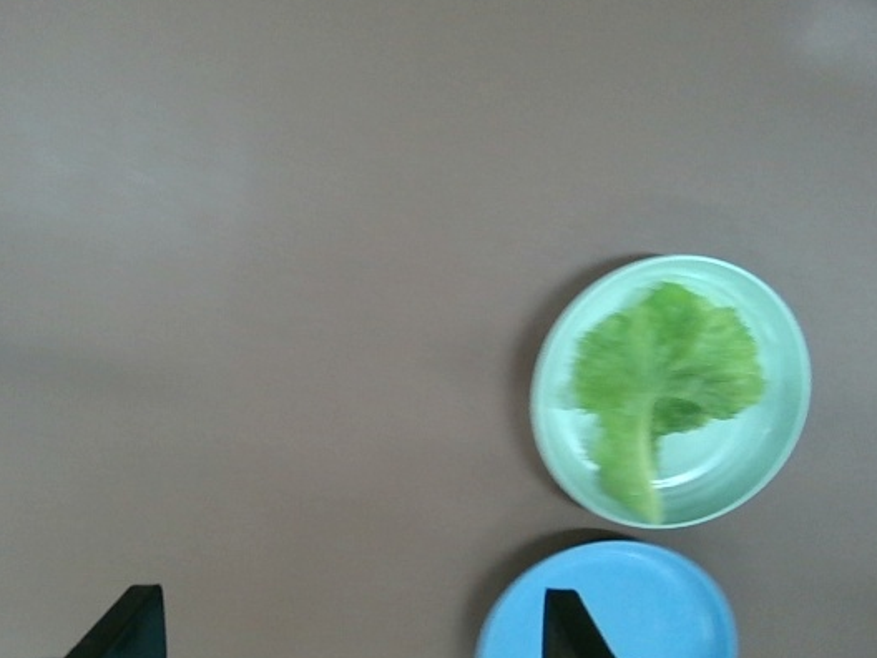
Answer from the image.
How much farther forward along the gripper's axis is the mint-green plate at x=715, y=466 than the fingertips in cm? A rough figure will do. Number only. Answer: 32
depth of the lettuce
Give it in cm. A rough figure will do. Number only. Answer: 46
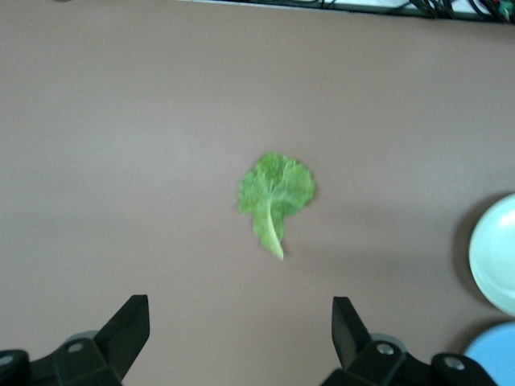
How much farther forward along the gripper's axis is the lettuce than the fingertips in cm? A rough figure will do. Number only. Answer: 36
